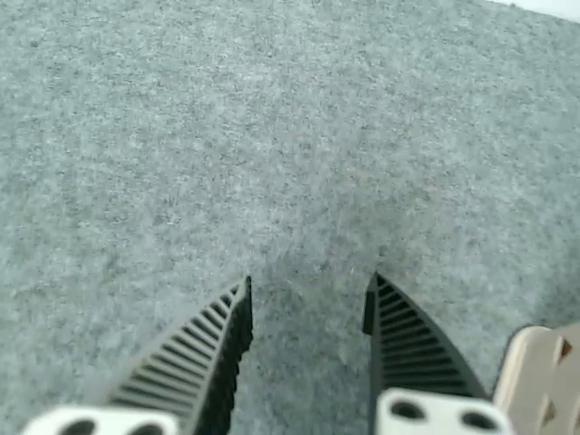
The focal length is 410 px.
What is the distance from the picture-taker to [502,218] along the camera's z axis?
0.628 feet

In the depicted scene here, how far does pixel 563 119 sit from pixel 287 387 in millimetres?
190

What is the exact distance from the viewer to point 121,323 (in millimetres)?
173

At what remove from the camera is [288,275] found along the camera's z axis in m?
0.18

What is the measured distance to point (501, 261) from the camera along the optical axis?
187 mm

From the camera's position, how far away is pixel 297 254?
0.601 ft

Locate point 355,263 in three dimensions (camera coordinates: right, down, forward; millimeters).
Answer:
(33, 22, 184)

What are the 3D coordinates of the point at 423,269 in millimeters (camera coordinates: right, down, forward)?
(64, 25, 185)

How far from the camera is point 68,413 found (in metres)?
0.07

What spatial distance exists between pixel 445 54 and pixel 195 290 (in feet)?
0.57

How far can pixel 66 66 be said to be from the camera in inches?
7.81

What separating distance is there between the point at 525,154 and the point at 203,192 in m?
0.16

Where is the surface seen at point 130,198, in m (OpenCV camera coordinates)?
(-0.067, -0.006, 0.184)

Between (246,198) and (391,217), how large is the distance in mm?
67

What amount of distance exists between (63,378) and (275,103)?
0.15 metres

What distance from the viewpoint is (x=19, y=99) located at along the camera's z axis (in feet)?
0.64

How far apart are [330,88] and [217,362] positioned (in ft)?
0.50

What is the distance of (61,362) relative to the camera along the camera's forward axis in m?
0.17
